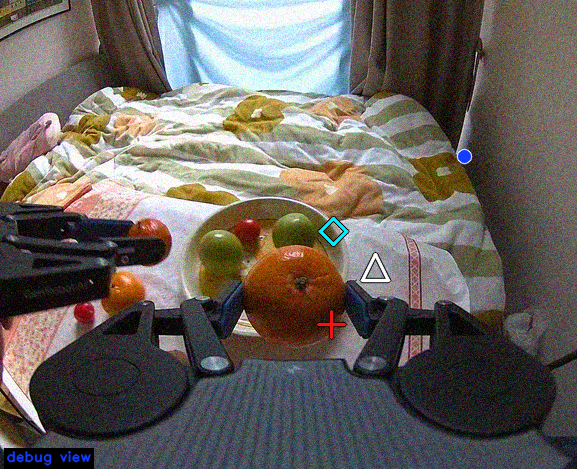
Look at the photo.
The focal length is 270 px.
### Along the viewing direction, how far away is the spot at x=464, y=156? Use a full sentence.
In this image, the depth of the spot at x=464, y=156 is roughly 108.9 cm.

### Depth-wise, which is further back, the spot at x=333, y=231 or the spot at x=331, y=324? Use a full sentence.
Given the spot at x=333, y=231 and the spot at x=331, y=324, the farther one from the lens is the spot at x=333, y=231.

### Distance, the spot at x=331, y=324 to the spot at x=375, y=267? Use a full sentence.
In the real scene, the spot at x=331, y=324 and the spot at x=375, y=267 are separated by 22.9 cm, point to point.

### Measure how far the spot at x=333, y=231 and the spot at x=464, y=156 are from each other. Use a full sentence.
Between the spot at x=333, y=231 and the spot at x=464, y=156, the distance is 114.4 cm.

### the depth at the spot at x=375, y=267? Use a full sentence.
Measured from the camera, the spot at x=375, y=267 is 33.0 cm away.

